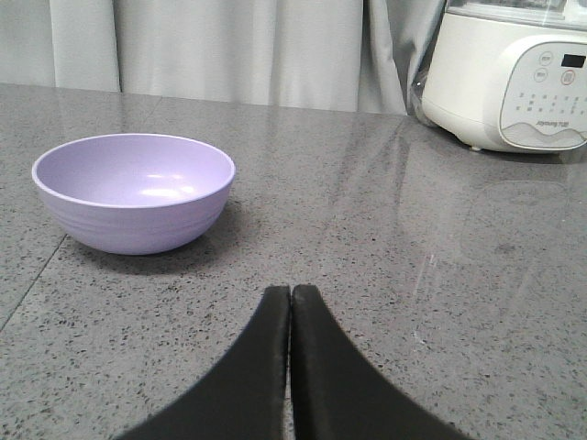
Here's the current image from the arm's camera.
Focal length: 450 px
Input: Give me the range from the camera to the surface at x=124, y=152. Give it in cm.
Output: 37.5
Input: What's the distance from my viewpoint to the surface at x=173, y=82? Give it in cm.
Output: 73.4
Input: camera to the surface at x=71, y=175 distance pls
Give it in cm.
Output: 34.4
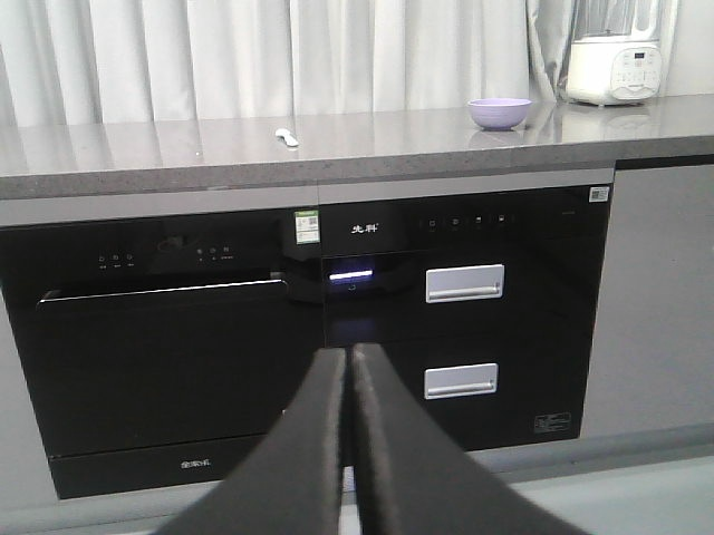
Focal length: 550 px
Input: Give me the range from the camera to the surface at x=690, y=237. Give it in cm.
Output: 117.0
Input: What's the distance from my viewpoint to the surface at x=678, y=23? Give it in cm.
Output: 163.6
Input: camera to the surface at x=672, y=245 distance pls
Give it in cm.
Output: 117.1
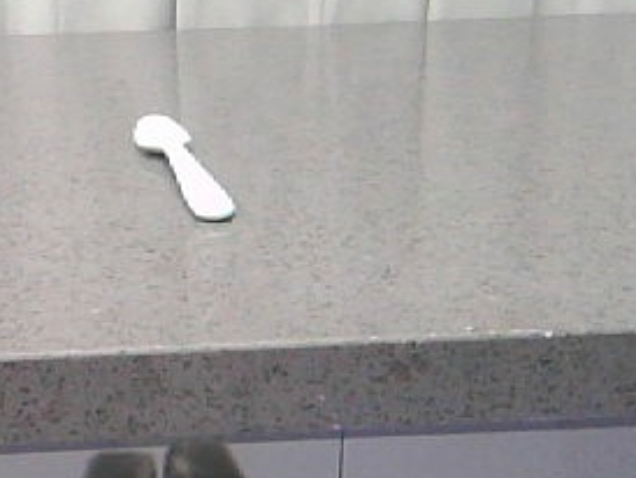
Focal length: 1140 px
Input: Give me the range from the camera to the surface at x=89, y=268. Give it in cm.
Output: 51.1
Input: What's the distance from my viewpoint to the surface at x=551, y=272? Give it in cm.
Output: 52.2
Input: camera to the surface at x=230, y=17 distance pls
Give it in cm.
Output: 104.5
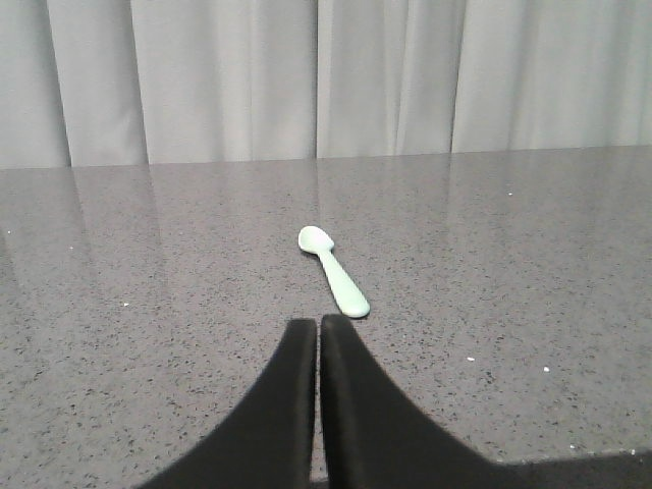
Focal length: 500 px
Input: Give me the range from the camera to the surface at x=243, y=35. Give it in cm.
Output: 77.3
Input: What's the distance from my viewpoint to the surface at x=114, y=157? Give it in cm.
Output: 81.6
Input: camera to the surface at x=366, y=63 distance pls
Give it in cm.
Output: 80.6
